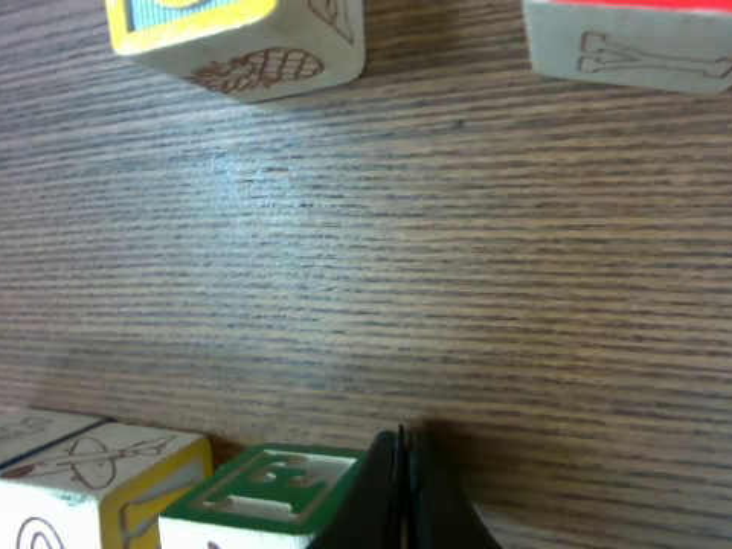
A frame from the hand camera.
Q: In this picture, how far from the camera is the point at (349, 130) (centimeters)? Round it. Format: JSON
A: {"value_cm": 10}
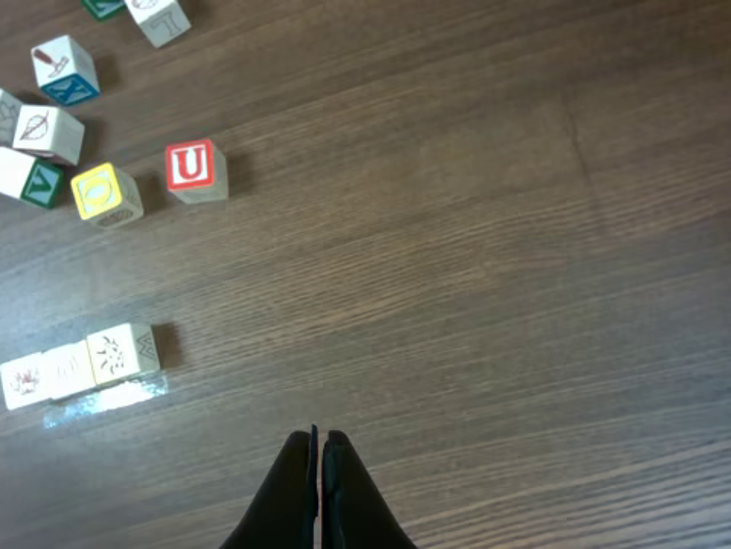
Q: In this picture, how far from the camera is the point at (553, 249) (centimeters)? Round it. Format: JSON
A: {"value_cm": 31}
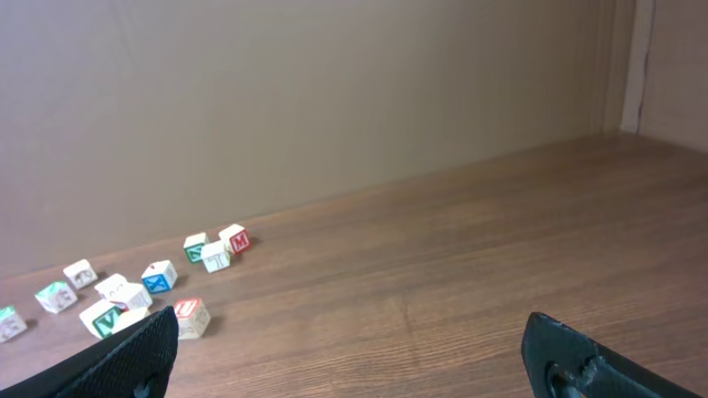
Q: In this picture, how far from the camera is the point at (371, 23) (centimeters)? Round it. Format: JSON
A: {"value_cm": 53}
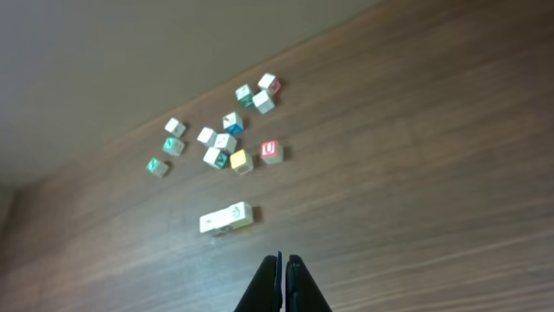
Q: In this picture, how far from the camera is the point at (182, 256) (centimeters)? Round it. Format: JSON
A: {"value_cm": 56}
